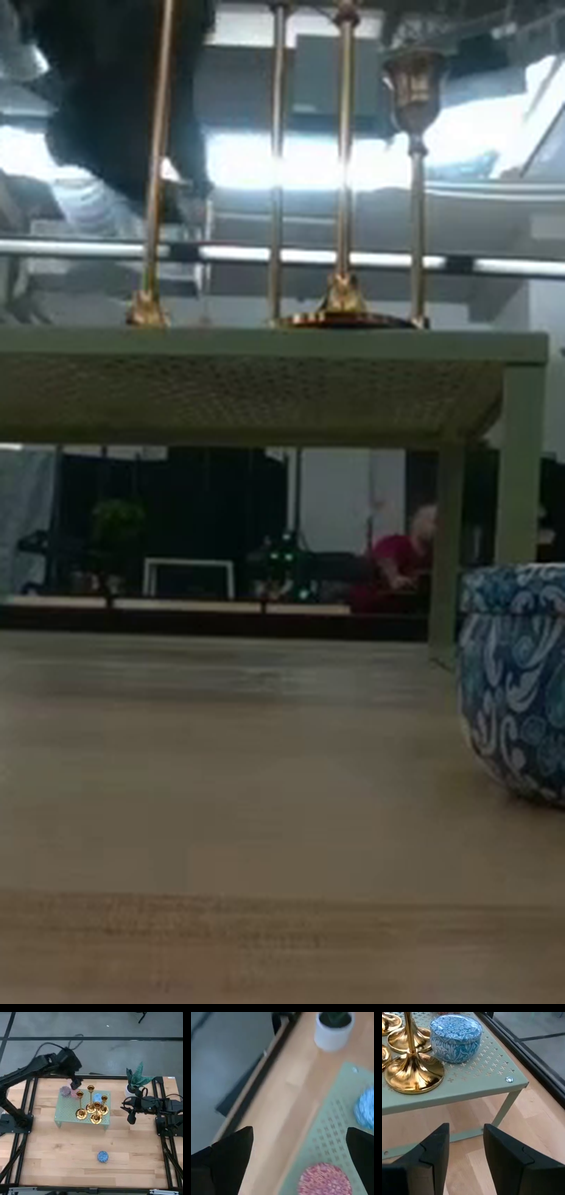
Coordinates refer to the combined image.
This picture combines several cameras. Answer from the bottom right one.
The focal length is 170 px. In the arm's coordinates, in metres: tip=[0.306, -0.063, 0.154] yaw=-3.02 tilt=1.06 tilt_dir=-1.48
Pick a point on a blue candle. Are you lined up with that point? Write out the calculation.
Blue candle: at (455, 1031)
Where the gripper would land if lowered vertically: (454, 1190)
Gap right in the picture: about -0.007 m
Gap up in the picture: about 0.126 m
Picture right, in the arm's axes = (cos(yaw), sin(yaw)) = (cos(-3.02), sin(-3.02)) = (-0.993, -0.121)
Picture up, in the arm's axes = (-sin(yaw), cos(yaw)) = (0.121, -0.993)
Move = gap right * picture right + gap up * picture up = -0.007 * (-0.993, -0.121) + 0.126 * (0.121, -0.993) = (0.022, -0.124) m
Target = tip + move = (0.306, -0.063) + (0.022, -0.124) = (0.328, -0.187) m
Distance to move = sqrt(0.022^2 + (-0.124)^2) = 0.126 m
Lined up (within 0.02 m)? 0.126 >= 0.02, so no
